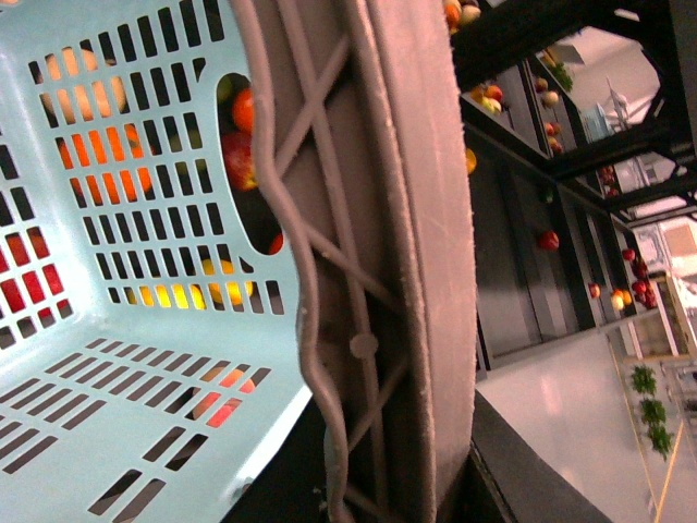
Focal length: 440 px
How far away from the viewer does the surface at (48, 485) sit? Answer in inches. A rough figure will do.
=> The camera is 8 inches from the surface at (48, 485).
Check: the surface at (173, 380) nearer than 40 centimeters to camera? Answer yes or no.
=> yes
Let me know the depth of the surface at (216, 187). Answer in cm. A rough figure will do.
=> Around 27 centimeters.
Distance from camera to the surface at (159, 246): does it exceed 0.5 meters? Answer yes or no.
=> no
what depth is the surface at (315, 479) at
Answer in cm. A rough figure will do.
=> The surface at (315, 479) sits about 7 centimeters away.
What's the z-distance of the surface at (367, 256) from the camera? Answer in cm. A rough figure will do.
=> Close to 7 centimeters.
